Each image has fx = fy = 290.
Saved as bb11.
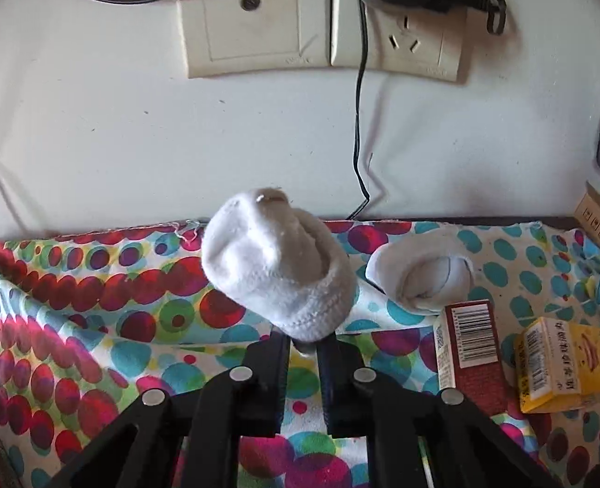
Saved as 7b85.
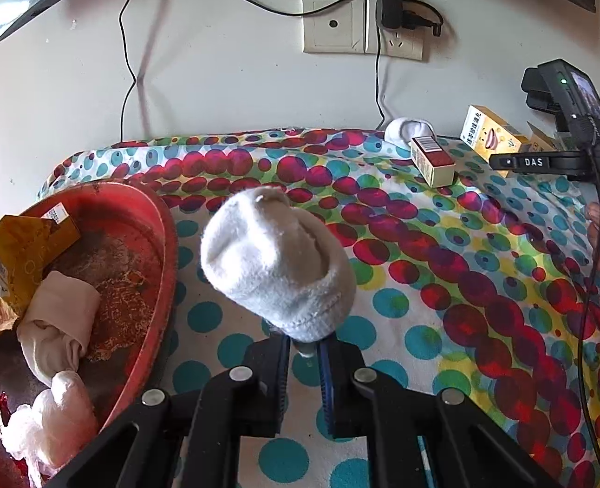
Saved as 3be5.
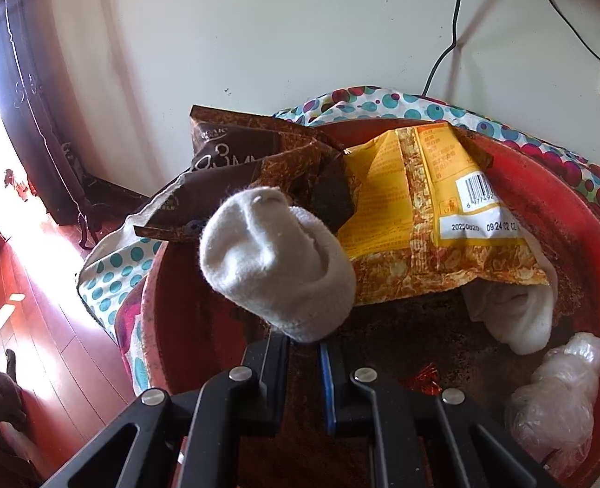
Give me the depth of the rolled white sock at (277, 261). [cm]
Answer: 7.9 cm
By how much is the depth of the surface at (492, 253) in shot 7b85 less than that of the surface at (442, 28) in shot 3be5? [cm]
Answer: 9.0 cm
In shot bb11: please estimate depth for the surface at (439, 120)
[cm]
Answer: 17.4 cm
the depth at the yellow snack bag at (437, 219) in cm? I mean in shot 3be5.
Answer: 13.0 cm
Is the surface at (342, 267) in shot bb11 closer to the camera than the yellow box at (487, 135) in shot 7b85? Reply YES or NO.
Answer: YES
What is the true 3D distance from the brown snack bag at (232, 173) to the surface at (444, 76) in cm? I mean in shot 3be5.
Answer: 40.5 cm
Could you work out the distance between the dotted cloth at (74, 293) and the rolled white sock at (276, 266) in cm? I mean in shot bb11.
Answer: 20.2 cm
